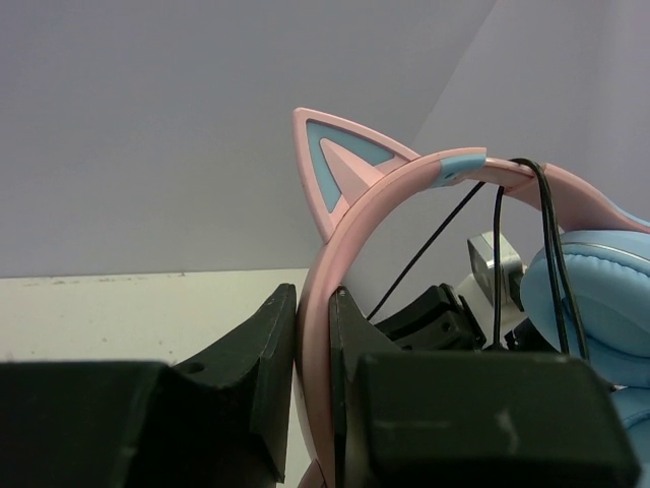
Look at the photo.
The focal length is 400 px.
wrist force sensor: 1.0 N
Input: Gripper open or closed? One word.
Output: Closed
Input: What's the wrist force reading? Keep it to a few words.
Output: 1.0 N
Input: How much further from the camera does the spot at pixel <581, 103> appear to be than the spot at pixel <228, 368> in mm? Tell me briefly.
Output: My estimate is 584 millimeters.
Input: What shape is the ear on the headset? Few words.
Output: Pointed triangle
Input: The pink headband at <340, 255> is how far from the camera in mm? Tell me briefly.
Output: The camera is 131 millimeters from the pink headband at <340, 255>.
Input: Compute the depth of the spot at pixel <10, 114> in camera coordinates. Answer in mm. Tell me briefly.
Output: I'd say 443 millimeters.
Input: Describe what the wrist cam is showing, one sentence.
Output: Dark gripper fingers are holding a pink and blue cat-ear headset by its band, with black cables, another dark and silver device and plain pale surfaces behind it.
Input: What's the distance from my viewpoint to the spot at pixel <47, 72> in mm? Tell me briefly.
Output: About 432 millimeters from the camera.
